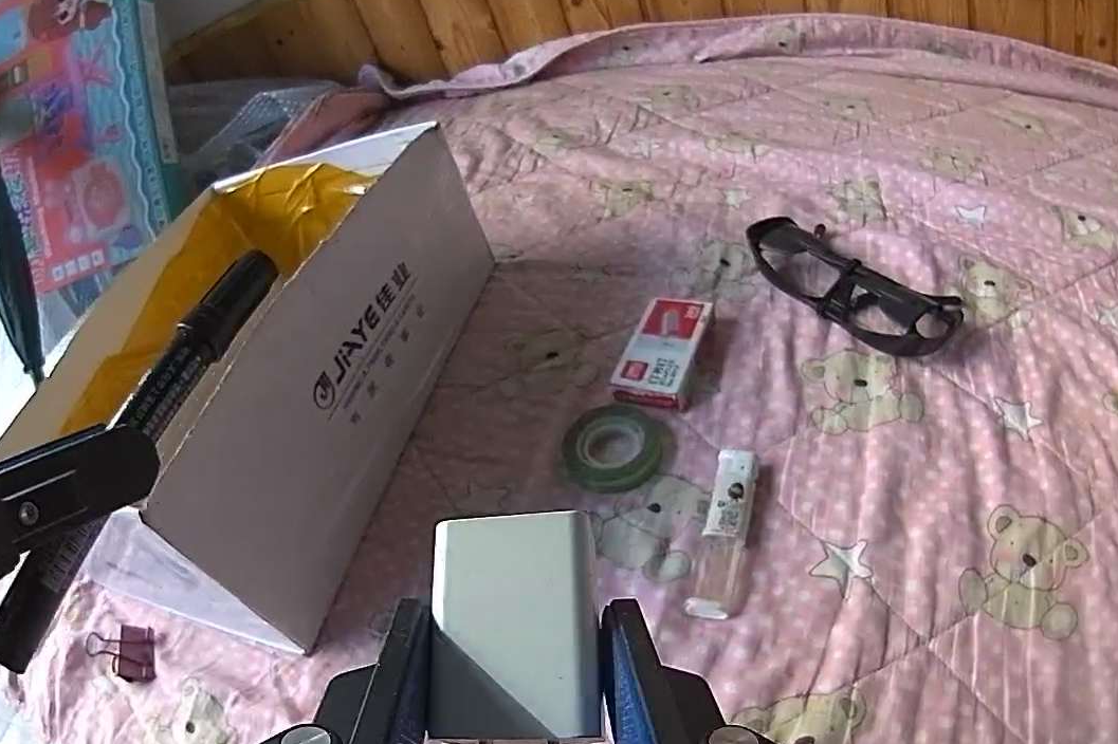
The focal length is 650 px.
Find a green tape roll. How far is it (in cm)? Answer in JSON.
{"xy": [616, 443], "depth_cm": 31.8}
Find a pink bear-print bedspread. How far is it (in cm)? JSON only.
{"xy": [1049, 490], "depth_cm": 22.3}
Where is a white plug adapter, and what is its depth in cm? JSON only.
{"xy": [515, 622], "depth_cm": 11.1}
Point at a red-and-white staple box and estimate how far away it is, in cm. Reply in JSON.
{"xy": [662, 352], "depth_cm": 33.5}
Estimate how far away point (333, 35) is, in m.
0.75
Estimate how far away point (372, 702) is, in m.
0.09
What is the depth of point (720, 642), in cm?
24.2
